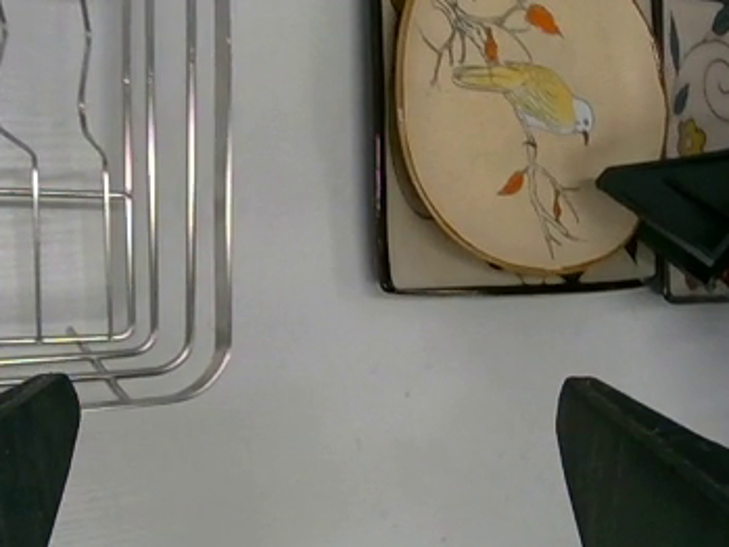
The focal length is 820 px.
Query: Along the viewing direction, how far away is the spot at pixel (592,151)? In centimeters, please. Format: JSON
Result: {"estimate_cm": 49.4}
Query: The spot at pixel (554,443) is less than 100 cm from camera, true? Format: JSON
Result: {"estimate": true}
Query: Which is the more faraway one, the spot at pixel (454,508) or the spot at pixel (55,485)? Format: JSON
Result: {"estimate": "spot at pixel (454,508)"}
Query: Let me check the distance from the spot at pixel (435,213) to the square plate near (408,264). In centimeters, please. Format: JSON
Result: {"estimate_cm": 3.1}
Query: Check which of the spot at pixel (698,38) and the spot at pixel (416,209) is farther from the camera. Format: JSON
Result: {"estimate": "spot at pixel (698,38)"}
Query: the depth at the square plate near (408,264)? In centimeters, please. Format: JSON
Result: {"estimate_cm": 43.2}
